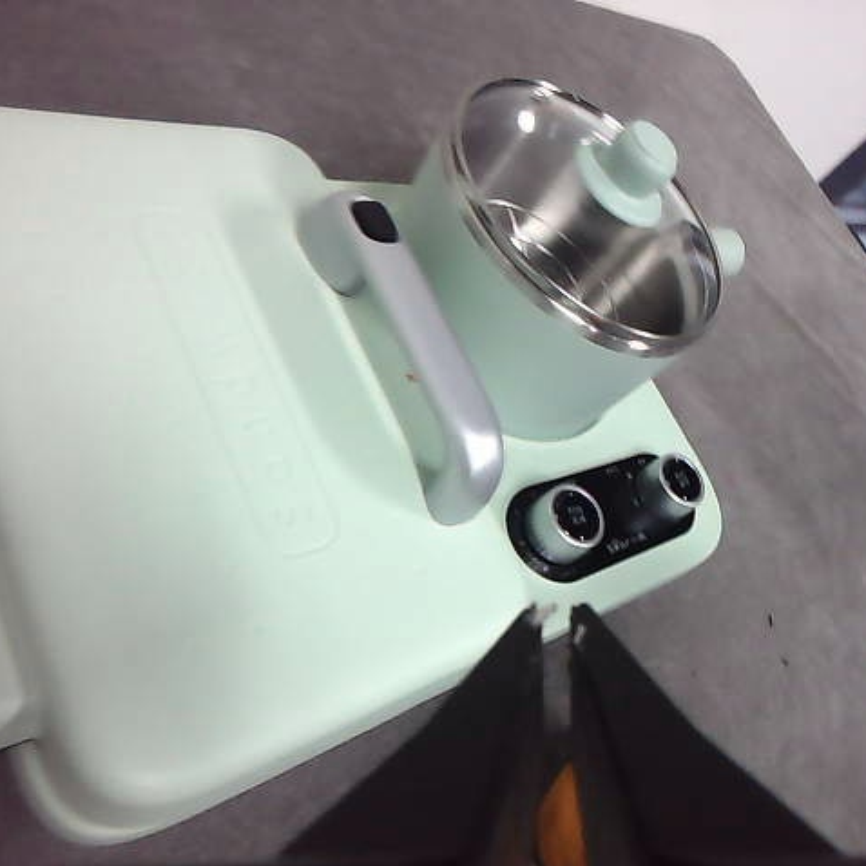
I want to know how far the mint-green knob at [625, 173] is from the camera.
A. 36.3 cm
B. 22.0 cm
A
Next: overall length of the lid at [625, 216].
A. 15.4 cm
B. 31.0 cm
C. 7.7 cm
A
